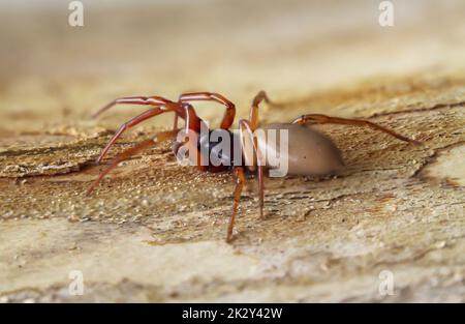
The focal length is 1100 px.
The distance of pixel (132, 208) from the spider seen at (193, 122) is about 1.0 centimetres.
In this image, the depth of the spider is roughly 9.0 centimetres.
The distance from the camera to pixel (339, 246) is 7.9 centimetres.
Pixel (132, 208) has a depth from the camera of 8.5 centimetres.
